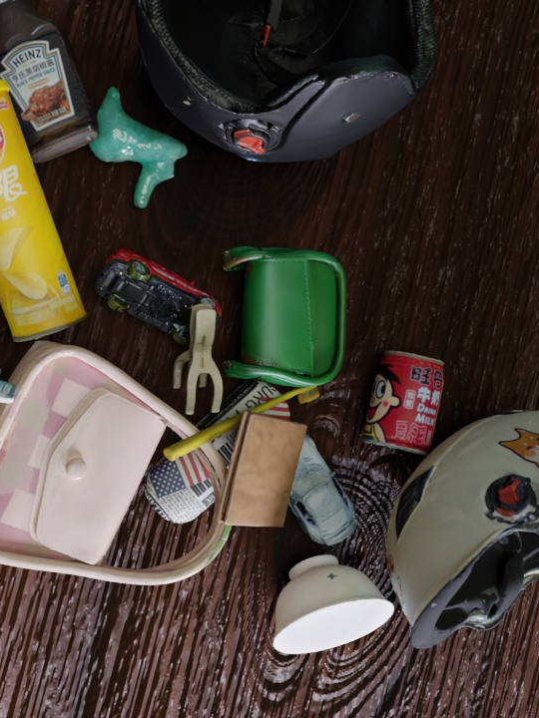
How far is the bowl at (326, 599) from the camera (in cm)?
87.5
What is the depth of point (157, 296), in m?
0.821
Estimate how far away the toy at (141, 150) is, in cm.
84.9
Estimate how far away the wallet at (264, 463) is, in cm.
82.6
